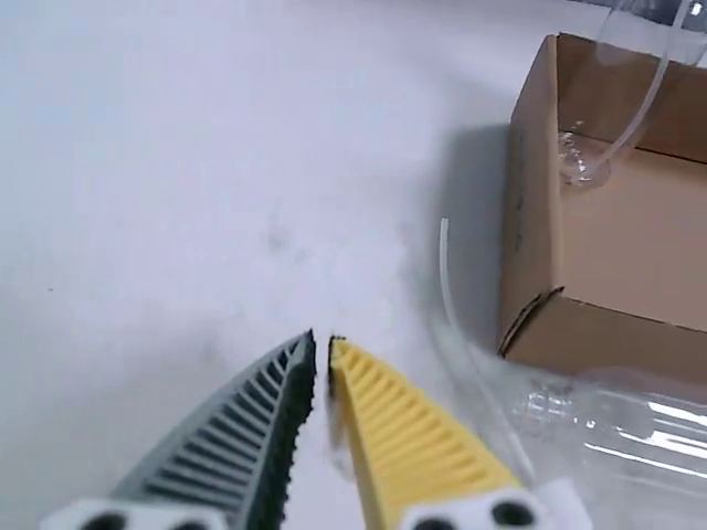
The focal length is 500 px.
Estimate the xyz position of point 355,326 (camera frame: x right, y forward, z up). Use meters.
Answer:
(0.000, 0.200, -0.024)

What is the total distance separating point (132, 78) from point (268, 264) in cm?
16.4

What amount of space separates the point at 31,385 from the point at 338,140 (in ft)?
0.584

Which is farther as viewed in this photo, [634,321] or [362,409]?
[634,321]

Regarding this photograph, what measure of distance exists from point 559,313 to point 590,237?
8.0 centimetres

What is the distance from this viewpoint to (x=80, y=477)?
0.535 ft

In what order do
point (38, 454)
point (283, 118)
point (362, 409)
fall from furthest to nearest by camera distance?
point (283, 118) → point (38, 454) → point (362, 409)

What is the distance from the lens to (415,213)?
9.34 inches

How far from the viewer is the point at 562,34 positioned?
253 millimetres

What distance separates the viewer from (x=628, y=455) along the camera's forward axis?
7.01 inches

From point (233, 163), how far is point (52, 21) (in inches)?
7.56

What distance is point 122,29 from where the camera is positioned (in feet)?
1.072

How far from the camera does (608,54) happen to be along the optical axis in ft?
0.810

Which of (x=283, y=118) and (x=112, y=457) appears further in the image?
(x=283, y=118)

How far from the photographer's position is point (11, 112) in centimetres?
26.9

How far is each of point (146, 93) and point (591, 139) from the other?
0.825ft

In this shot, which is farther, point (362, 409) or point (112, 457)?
point (112, 457)

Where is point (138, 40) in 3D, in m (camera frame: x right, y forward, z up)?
(-0.139, 0.320, 0.145)

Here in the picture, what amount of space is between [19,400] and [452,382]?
156mm

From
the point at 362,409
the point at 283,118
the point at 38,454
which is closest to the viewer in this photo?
the point at 362,409

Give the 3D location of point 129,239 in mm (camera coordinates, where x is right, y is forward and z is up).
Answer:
(-99, 220, 12)

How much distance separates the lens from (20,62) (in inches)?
11.71

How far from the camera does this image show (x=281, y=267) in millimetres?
214
